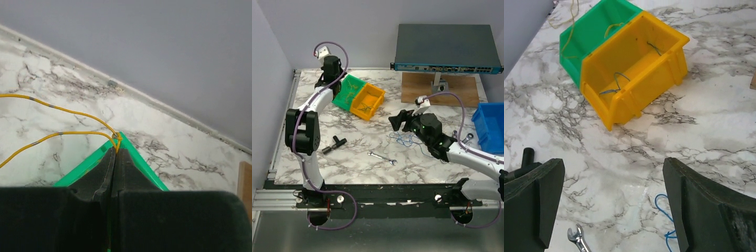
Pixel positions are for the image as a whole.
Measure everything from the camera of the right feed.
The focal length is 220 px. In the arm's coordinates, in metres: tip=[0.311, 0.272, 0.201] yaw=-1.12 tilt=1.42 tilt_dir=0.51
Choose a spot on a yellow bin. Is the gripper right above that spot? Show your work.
Yellow bin: at (632, 67)
Spot straight below the gripper: (669, 213)
Gap right in the image ≈ -0.038 m
Gap up in the image ≈ 0.276 m
Image right, in the arm's axes = (cos(yaw), sin(yaw)) = (cos(-1.12), sin(-1.12)) = (0.436, -0.900)
Image up, in the arm's axes = (-sin(yaw), cos(yaw)) = (0.900, 0.436)
Move = gap right * image right + gap up * image up = -0.038 * (0.436, -0.900) + 0.276 * (0.900, 0.436) = (0.232, 0.155) m
New position = tip + move = (0.311, 0.272) + (0.232, 0.155) = (0.543, 0.427) m
Length of the move = sqrt(0.232^2 + 0.155^2) = 0.279 m
Lined up (within 0.02 m)? 0.279 >= 0.02, so no
